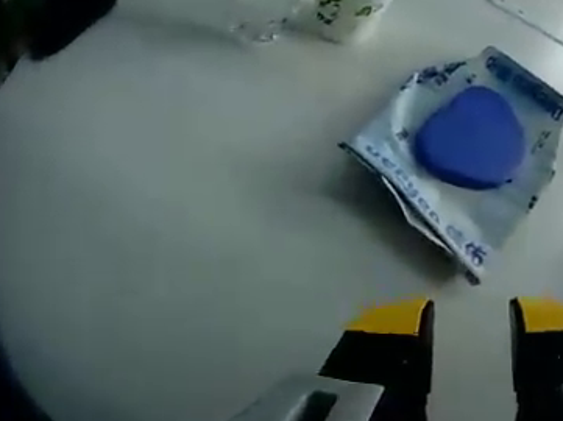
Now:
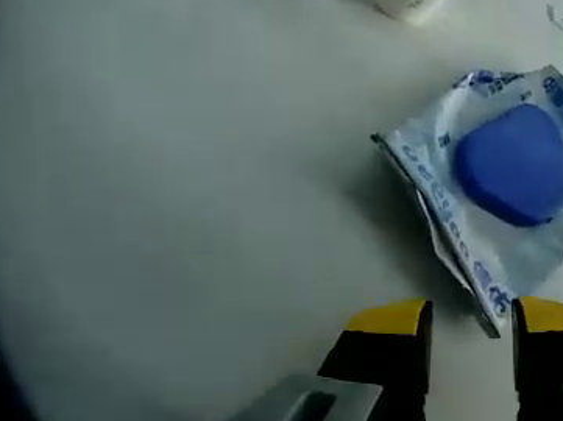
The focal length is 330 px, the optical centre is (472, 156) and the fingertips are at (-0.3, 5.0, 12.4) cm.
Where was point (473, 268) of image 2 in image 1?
[446, 231]
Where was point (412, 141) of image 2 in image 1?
[373, 140]
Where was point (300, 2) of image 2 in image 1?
[256, 51]
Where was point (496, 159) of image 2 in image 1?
[452, 140]
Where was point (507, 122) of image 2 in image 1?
[457, 106]
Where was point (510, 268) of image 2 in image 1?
[482, 226]
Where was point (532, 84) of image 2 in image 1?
[475, 68]
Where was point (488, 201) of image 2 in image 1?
[450, 176]
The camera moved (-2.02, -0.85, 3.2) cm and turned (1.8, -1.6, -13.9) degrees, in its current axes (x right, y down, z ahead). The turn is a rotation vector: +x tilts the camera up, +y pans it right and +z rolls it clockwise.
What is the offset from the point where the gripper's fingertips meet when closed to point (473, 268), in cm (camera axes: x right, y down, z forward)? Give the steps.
In image 1: (446, 231)
Lens distortion: small
Corrected for the turn = (446, 231) rotated by (-1.8, 1.6, 13.9) degrees = (436, 234)
Disparity in x = 436 - 473 = -37 px
Pixels from centre = 436 - 472 = -36 px
Depth = (focal length * move right - pixels from centre * move ahead) / disparity = (330 * (-2.02) - (-36) * 3.2) / (-37) = (-666.6 - (-115.2)) / (-37) = -551.4 / (-37) = 14.9 cm
Right of the camera ≈ 0.0 cm
Down from the camera ≈ 5.3 cm
Offset = (right, down, depth) - fingertips = (0.0, 5.3, 14.9) - (-0.3, 5.0, 12.4) = (0.3, 0.3, 2.5) cm
Between the fingers? no
